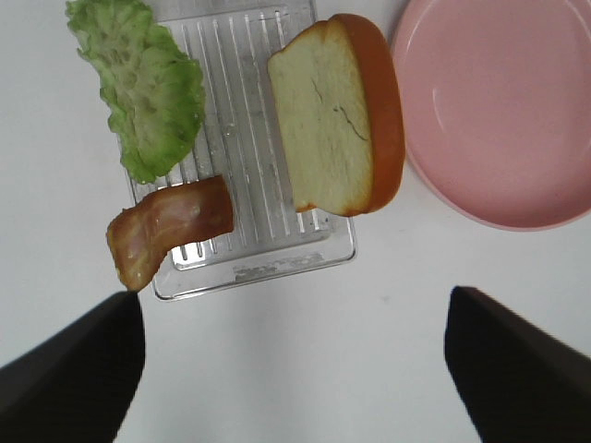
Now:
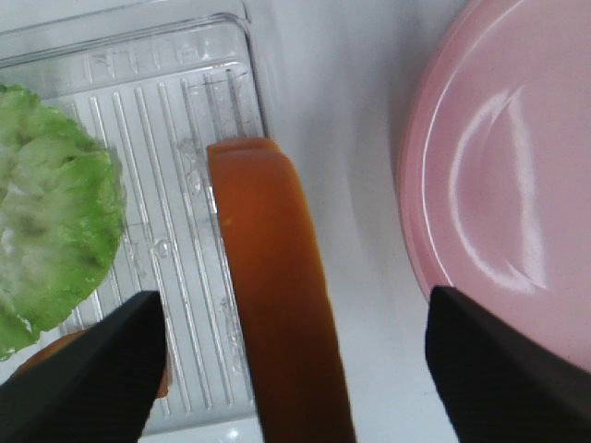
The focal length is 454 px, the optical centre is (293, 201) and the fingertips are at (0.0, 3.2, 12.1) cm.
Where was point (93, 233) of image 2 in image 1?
[184, 117]
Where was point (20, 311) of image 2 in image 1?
[145, 159]
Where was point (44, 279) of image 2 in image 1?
[156, 142]
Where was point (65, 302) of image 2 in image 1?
[168, 160]
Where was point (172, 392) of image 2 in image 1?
[234, 230]
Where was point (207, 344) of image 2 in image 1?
[257, 197]
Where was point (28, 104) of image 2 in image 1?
[149, 21]
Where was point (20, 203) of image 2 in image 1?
[143, 88]
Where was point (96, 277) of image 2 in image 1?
[186, 147]
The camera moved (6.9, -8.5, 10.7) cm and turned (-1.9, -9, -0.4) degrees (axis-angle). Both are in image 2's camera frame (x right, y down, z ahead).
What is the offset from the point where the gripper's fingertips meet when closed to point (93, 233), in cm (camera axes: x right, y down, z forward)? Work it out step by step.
Same point in image 1: (184, 117)
Lens distortion: small
Corrected for the turn = (184, 117) rotated by (1.9, 9, 0.4) degrees = (257, 103)
Parallax in x = 257 - 93 = 164 px
Pixels from centre = 257 - 293 = -36 px
Depth = (focal length * move right - pixels from centre * move ahead) / parallax = (454 * 6.9 - (-36) * 10.7) / 164 = (3132.6 - (-385.2)) / 164 = 3517.8 / 164 = 21.5 cm
Right of the camera = (x - centre x) * depth / focal length = (93 - 293) * 21.5 / 454 = -9.5 cm
Down from the camera = (y - centre y) * depth / focal length = (233 - 201) * 21.5 / 454 = 1.5 cm
Offset = (right, down, depth) - fingertips = (-9.5, 1.5, 21.5) - (0.0, 3.2, 12.1) = (-9.5, -1.7, 9.4) cm
Would the fingertips close on that exact spot? no
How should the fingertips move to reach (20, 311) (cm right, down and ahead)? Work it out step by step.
Same point in image 1: (145, 159)
Lens distortion: small
Corrected for the turn = (145, 159) rotated by (1.9, 9, 0.4) degrees = (221, 145)
Parallax in x = 221 - 20 = 201 px
Pixels from centre = 221 - 293 = -72 px
Depth = (focal length * move right - pixels from centre * move ahead) / parallax = (454 * 6.9 - (-72) * 10.7) / 201 = (3132.6 - (-770.4)) / 201 = 3903 / 201 = 19.4 cm
Right of the camera ~ -11.5 cm
Down from the camera ~ 4.6 cm
Offset = (right, down, depth) - fingertips = (-11.5, 4.6, 19.4) - (0.0, 3.2, 12.1) = (-11.5, 1.4, 7.3) cm
Would the fingertips close on that exact spot? no
